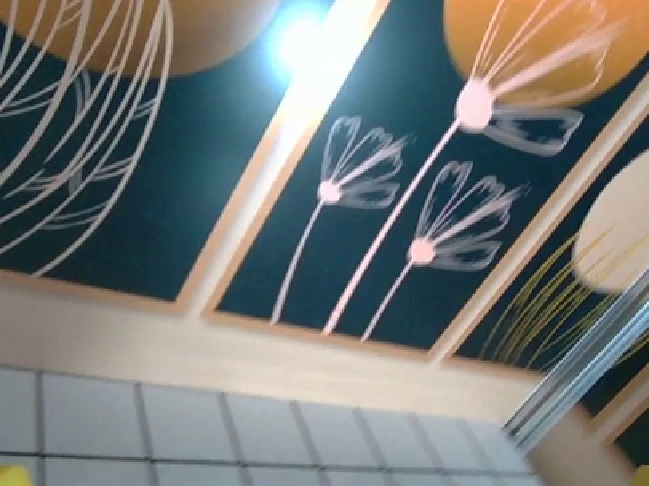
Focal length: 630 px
**Question:** What's the distance from my viewpoint to the spot at (39, 117)? Measure in m.
**Answer:** about 0.472 m

**Question:** How far away does the spot at (509, 26) sit from the point where this was shot? Measure in m.
**Answer:** about 0.570 m

**Question:** Need depth of the spot at (264, 91) from the camera. Measure in m.
**Answer:** about 0.525 m

**Question:** How much farther into the scene does the spot at (416, 325) lie than the spot at (405, 144)? Measure in m.
**Answer:** about 0.167 m

**Question:** How far apart are the spot at (405, 144) and the spot at (107, 378) in real space, point to point? Measure in m.
**Answer:** about 0.382 m

**Question:** distance from the spot at (509, 26) to the spot at (39, 117)? Measure in m.
**Answer:** about 0.402 m

**Question:** Let me know the depth of the spot at (322, 286). Measure in m.
**Answer:** about 0.677 m

**Question:** How far away does the spot at (107, 378) sit from the point where this was shot? Measure in m.
**Answer:** about 0.645 m

